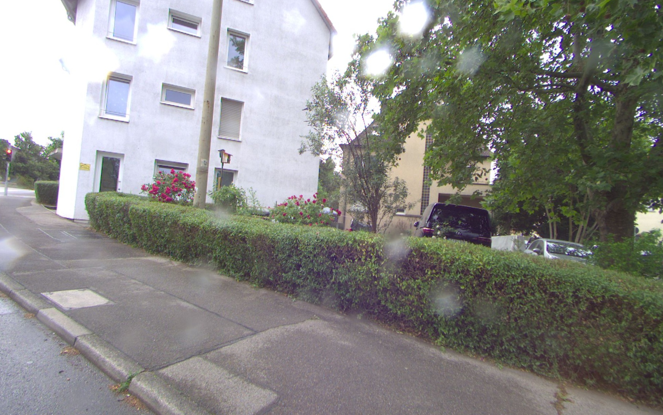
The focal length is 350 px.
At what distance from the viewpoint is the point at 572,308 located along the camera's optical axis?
3.23 metres

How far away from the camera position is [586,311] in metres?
3.17

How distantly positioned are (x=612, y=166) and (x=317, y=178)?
10.7 m

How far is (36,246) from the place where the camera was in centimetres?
724

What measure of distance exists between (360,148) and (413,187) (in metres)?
20.5

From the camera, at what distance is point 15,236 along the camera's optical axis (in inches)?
323

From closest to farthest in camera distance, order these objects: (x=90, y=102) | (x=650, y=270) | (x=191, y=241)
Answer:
(x=650, y=270) → (x=191, y=241) → (x=90, y=102)

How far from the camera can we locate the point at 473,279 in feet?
11.9

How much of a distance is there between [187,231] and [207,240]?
0.64 meters

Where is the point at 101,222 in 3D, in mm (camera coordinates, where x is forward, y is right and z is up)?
(9836, -6446, -406)

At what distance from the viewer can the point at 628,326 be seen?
2.99 meters

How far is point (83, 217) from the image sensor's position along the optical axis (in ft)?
39.6

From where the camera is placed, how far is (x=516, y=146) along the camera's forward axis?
6291 mm

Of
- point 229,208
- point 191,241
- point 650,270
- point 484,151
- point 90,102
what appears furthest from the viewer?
point 90,102

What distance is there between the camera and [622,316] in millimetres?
3141

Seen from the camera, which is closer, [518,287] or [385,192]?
[518,287]

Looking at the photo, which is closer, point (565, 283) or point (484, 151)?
point (565, 283)

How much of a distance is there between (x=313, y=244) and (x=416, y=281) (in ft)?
4.87

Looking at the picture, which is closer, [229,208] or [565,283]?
[565,283]

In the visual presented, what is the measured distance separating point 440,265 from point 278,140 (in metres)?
12.0

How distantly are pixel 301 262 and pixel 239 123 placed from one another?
35.2 feet

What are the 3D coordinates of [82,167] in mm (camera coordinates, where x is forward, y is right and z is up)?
(12086, -8548, 1318)

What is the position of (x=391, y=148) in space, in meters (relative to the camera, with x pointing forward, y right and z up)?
(8.06, 1.36, 1.30)
